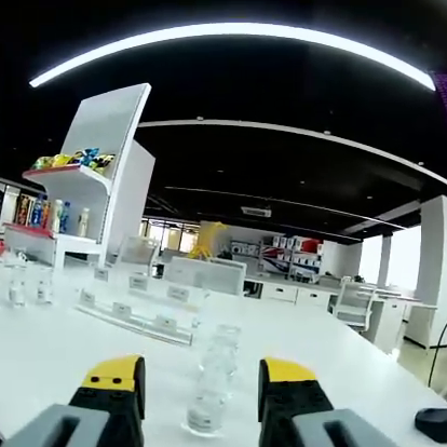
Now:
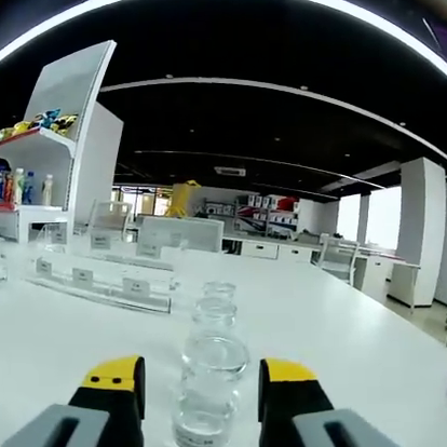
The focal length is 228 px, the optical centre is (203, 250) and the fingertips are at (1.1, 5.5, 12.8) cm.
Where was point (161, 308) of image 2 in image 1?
[184, 341]
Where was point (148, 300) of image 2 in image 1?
[174, 334]
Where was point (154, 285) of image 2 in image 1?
[181, 323]
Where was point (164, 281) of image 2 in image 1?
[189, 320]
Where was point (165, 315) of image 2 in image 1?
[187, 347]
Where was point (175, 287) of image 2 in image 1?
[197, 325]
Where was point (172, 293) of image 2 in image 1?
[194, 330]
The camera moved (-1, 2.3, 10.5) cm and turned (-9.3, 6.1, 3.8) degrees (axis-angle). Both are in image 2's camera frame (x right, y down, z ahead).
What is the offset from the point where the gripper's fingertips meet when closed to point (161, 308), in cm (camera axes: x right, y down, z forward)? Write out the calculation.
In image 1: (184, 341)
Lens distortion: small
Corrected for the turn = (184, 341) rotated by (9.3, -6.1, -3.8) degrees = (165, 303)
Parallax in y = 303 - 308 = -5 px, too small to triangulate
Depth: about 36.9 cm
Right of the camera: about -7.1 cm
Down from the camera: about 9.7 cm
Offset = (right, down, depth) - fingertips = (-7.1, 9.7, 36.9) - (1.1, 5.5, 12.8) = (-8.2, 4.2, 24.1) cm
Is that point where the fingertips would close? no
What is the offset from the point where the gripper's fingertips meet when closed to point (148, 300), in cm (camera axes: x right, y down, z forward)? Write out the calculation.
In image 1: (174, 334)
Lens distortion: small
Corrected for the turn = (174, 334) rotated by (9.3, -6.1, -3.8) degrees = (155, 298)
Parallax in x = 155 - 148 = 7 px, too small to triangulate
Depth: about 36.9 cm
Right of the camera: about -9.3 cm
Down from the camera: about 8.5 cm
Offset = (right, down, depth) - fingertips = (-9.3, 8.5, 36.9) - (1.1, 5.5, 12.8) = (-10.4, 3.0, 24.1) cm
Is that point where the fingertips would close? no
